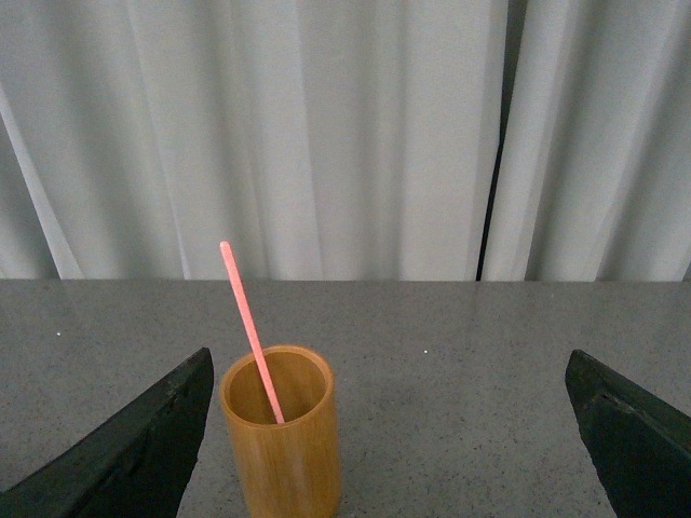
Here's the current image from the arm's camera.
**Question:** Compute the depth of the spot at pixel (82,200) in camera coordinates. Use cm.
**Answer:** 60.2 cm

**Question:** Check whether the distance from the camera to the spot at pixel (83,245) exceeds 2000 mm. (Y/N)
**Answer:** N

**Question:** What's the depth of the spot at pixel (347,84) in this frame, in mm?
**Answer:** 524 mm

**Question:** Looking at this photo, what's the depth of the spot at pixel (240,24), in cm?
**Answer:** 50.7 cm

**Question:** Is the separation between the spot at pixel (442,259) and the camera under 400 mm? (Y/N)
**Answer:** N

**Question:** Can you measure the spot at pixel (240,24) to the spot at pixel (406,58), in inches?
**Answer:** 7.9 in

